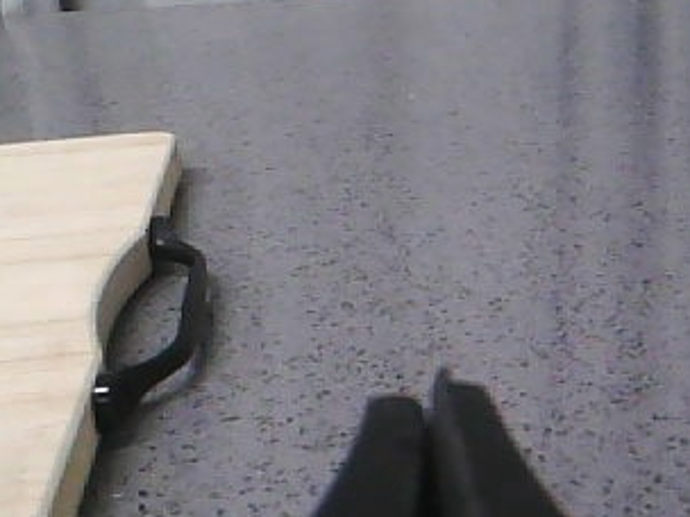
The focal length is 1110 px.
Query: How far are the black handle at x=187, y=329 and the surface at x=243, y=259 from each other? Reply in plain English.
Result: Straight-line distance, the black handle at x=187, y=329 to the surface at x=243, y=259: 0.068 m.
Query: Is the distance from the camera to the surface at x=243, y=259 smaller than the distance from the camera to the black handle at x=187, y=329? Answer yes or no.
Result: No
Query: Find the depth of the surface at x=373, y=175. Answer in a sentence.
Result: Along the camera's viewing axis, the surface at x=373, y=175 is 0.445 m out.
